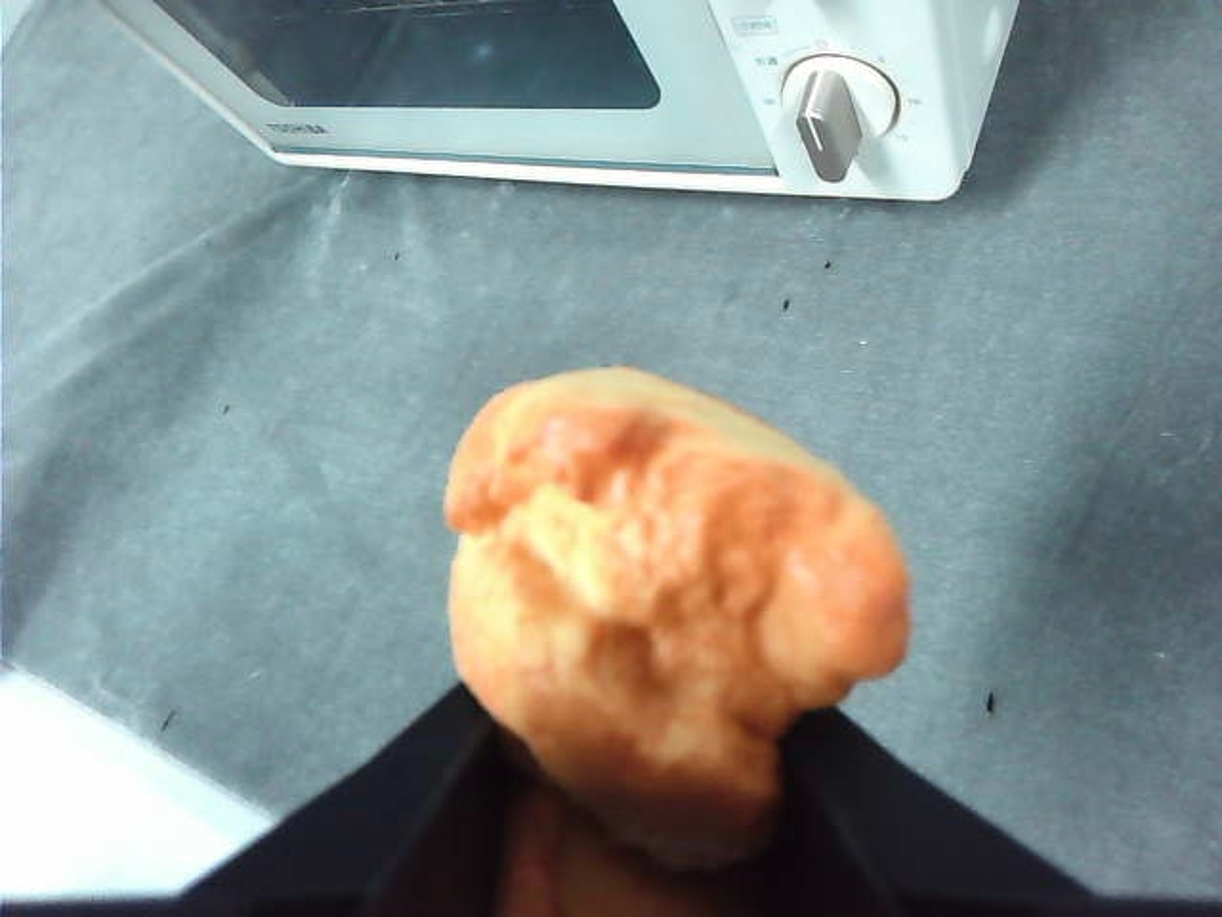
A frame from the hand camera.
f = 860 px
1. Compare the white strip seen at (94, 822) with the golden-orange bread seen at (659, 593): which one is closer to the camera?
The golden-orange bread.
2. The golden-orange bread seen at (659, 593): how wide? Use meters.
About 0.045 m.
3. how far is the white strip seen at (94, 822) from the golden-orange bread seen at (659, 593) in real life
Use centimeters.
About 42.0 cm.
